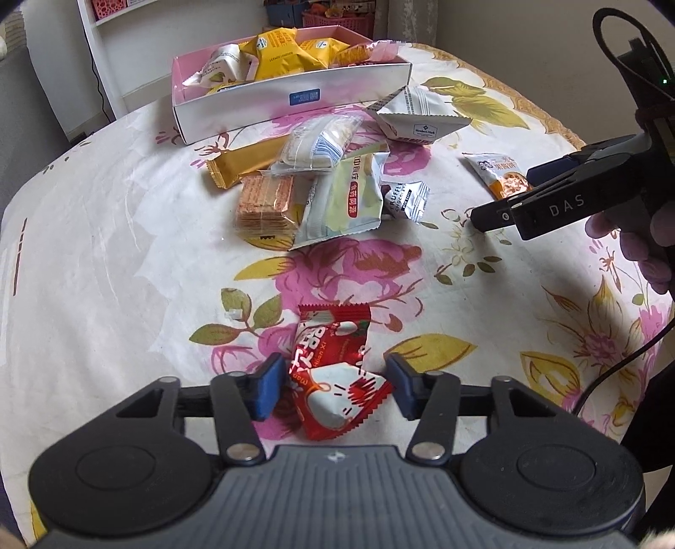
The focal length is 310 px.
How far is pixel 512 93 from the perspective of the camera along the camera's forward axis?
370mm

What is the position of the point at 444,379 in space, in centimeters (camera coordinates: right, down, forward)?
(3.6, 3.1, 9.6)

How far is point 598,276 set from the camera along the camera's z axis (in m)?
0.19

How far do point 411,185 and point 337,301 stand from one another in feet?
0.31

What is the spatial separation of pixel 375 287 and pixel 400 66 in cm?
25.7

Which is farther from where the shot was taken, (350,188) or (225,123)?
(225,123)

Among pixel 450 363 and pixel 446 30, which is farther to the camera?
pixel 446 30

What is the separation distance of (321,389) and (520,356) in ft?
0.40

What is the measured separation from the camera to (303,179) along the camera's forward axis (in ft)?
0.71

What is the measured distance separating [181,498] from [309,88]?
0.32 metres

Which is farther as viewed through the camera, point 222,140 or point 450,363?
point 222,140

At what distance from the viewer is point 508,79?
28.84 inches

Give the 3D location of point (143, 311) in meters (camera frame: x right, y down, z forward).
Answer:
(-0.125, 0.016, 0.177)

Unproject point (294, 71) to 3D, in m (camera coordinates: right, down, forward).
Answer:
(-0.041, -0.218, 0.263)

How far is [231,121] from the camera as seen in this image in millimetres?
262

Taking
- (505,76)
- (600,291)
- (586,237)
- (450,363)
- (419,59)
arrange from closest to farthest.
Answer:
(450,363) < (600,291) < (586,237) < (419,59) < (505,76)

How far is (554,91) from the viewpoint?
0.61m

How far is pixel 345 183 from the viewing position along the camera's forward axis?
19.8 cm

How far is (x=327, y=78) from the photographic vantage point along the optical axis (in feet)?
0.85

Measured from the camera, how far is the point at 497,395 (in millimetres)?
81

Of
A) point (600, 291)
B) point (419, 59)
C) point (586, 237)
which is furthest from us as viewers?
point (419, 59)

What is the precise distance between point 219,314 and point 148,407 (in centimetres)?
10.3

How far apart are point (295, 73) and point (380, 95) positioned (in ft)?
0.32
